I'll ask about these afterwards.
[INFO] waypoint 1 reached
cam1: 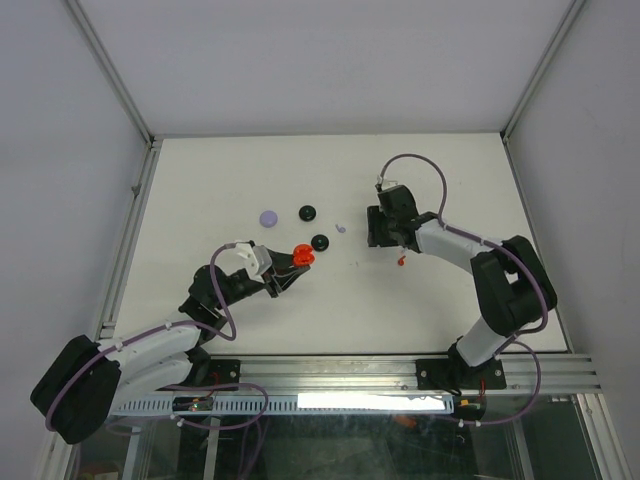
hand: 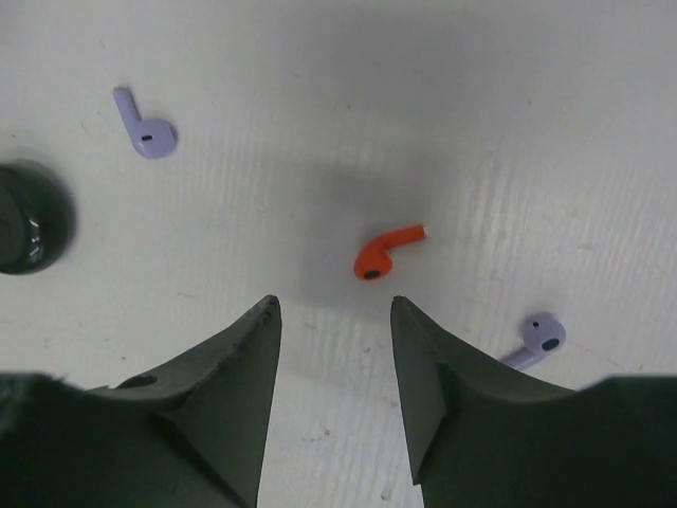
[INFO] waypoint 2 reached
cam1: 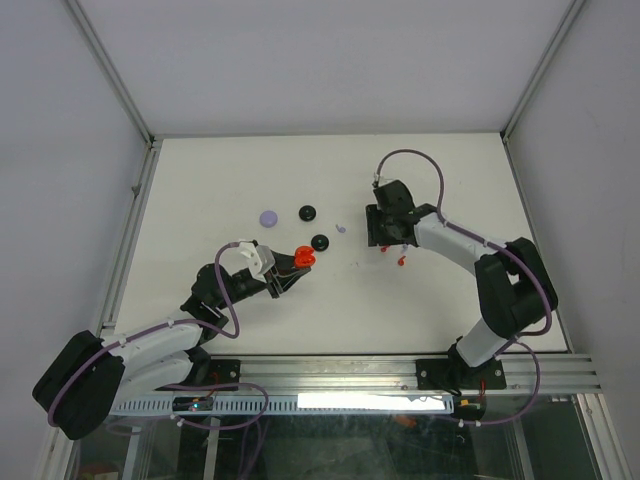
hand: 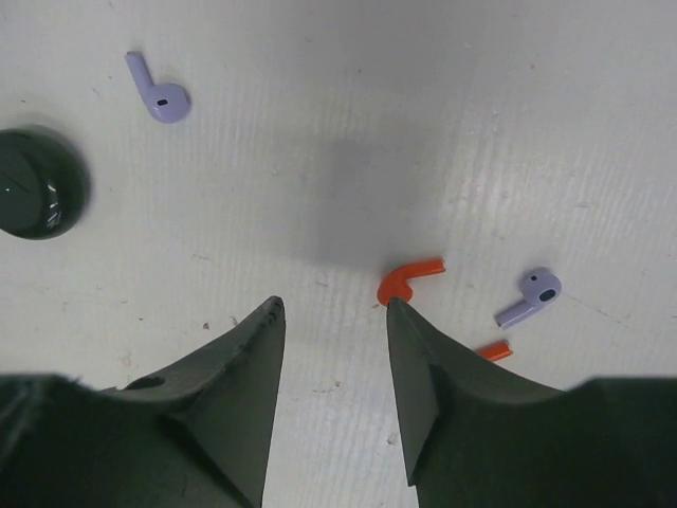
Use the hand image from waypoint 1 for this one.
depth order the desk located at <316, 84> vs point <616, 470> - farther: desk located at <316, 84>
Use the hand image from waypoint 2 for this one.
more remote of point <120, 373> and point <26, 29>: point <120, 373>
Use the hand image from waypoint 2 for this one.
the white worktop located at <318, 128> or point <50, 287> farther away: point <50, 287>
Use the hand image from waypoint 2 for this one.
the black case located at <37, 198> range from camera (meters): 0.175
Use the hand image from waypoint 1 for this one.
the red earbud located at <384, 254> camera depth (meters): 0.164
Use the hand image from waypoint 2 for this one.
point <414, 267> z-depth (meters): 0.184
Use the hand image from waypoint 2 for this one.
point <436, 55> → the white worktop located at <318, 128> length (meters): 0.054
